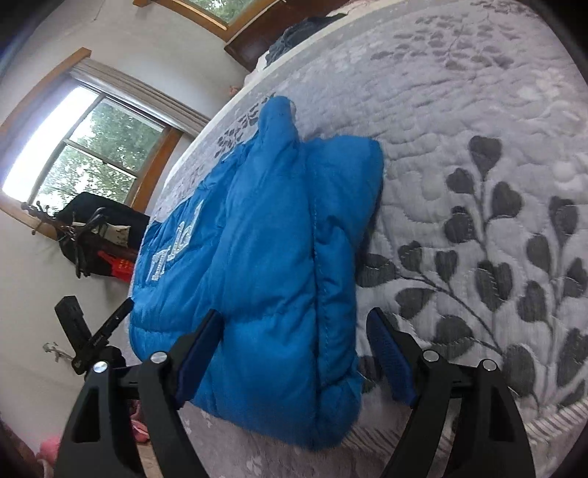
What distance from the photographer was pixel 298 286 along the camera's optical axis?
10.0cm

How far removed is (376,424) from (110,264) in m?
1.620

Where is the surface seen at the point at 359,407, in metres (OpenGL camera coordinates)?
(0.035, -0.082, -0.094)

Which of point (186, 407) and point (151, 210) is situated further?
point (151, 210)

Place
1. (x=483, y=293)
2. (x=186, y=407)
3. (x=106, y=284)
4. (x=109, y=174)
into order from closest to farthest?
(x=483, y=293)
(x=186, y=407)
(x=106, y=284)
(x=109, y=174)

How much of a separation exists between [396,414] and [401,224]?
9.9 centimetres

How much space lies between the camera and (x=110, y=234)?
1.065m

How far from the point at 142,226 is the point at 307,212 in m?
1.568

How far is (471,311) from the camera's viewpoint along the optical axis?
72mm

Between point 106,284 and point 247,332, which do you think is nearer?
point 247,332

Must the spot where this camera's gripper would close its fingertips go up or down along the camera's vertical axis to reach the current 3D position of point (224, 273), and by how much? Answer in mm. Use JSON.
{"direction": "up", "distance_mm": 25}

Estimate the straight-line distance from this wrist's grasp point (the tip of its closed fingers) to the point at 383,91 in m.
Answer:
0.196

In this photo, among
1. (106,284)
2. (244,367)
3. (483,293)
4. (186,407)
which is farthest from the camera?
(106,284)

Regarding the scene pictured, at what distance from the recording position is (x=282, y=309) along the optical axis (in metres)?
0.098

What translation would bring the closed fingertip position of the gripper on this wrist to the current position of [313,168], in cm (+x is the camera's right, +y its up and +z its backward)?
(1.1, 8.6, 0.0)

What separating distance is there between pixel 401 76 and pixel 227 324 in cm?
24.2

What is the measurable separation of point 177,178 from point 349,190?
746 millimetres

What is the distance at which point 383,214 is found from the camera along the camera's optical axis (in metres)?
0.119

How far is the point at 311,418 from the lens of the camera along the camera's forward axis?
8.1 cm

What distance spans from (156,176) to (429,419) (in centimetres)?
216.8

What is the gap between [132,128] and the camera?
1.575m

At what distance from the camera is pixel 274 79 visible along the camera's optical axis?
39.1 cm

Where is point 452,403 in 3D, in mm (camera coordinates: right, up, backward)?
(75, -71, -67)

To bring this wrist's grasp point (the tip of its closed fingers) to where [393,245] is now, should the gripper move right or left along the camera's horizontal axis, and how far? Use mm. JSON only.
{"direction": "right", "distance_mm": 51}

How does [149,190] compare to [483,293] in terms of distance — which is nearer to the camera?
[483,293]

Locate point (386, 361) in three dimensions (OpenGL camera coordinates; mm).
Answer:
(39, -46, -80)

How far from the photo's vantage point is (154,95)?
59.51 inches
